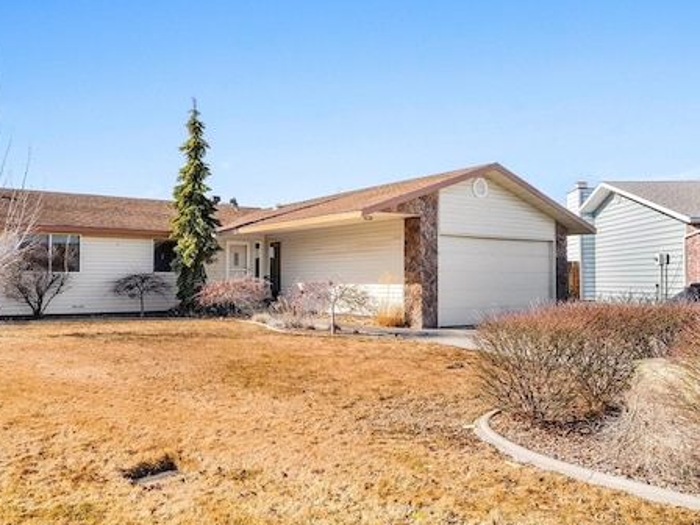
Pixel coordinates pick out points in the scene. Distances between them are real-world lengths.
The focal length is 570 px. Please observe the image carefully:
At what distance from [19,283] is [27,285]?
0.28 meters

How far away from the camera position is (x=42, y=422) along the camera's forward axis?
513 centimetres

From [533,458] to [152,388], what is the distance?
4.49 meters

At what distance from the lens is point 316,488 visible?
3.70 meters

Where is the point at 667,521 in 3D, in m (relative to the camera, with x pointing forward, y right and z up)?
(3.28, 1.77, -1.45)

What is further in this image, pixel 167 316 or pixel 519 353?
pixel 167 316

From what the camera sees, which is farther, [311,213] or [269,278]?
[269,278]

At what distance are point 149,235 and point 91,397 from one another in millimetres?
13191

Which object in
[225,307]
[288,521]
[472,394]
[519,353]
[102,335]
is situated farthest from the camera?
[225,307]

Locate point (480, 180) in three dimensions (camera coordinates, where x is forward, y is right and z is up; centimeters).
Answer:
(1566, 347, 219)

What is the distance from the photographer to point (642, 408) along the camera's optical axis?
4482 mm

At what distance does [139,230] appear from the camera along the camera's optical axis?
18.1m

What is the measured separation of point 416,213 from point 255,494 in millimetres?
11365

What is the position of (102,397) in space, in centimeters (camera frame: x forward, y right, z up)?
(618, -281, -154)

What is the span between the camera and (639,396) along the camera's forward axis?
4.66 m

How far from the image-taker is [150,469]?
407 cm

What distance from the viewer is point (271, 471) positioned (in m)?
4.02

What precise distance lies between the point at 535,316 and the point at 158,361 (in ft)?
18.9

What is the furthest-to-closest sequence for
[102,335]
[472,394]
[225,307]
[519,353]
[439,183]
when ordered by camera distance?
[225,307] → [439,183] → [102,335] → [472,394] → [519,353]

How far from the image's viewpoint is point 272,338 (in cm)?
1215

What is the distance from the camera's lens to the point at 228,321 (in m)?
16.1

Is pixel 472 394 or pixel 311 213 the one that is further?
pixel 311 213

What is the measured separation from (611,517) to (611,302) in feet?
16.0
